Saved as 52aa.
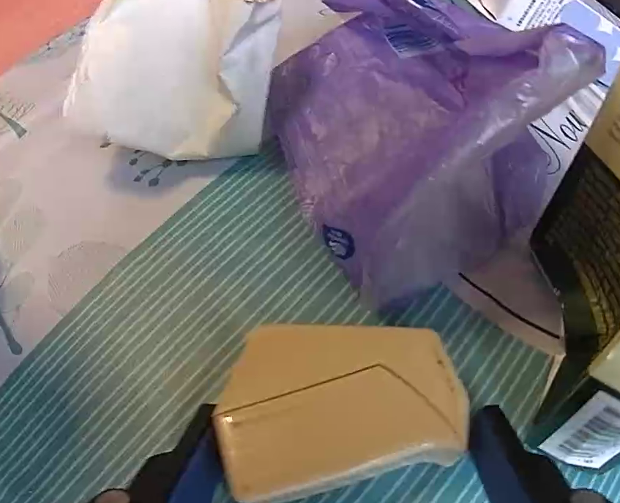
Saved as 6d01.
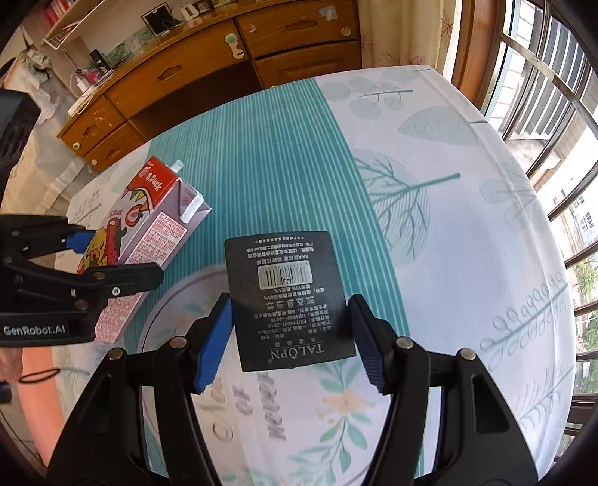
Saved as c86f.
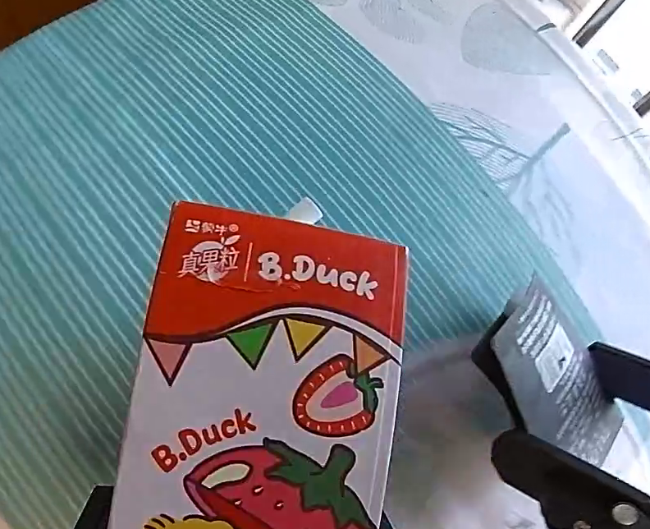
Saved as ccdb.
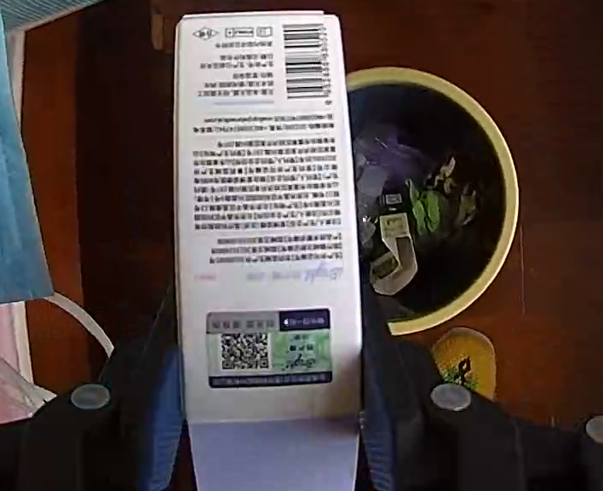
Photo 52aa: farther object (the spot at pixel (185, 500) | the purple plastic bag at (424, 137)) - the purple plastic bag at (424, 137)
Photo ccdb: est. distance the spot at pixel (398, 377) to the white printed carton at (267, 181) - 5 centimetres
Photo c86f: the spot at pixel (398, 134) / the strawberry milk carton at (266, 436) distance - 16 centimetres
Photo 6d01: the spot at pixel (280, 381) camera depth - 12 centimetres
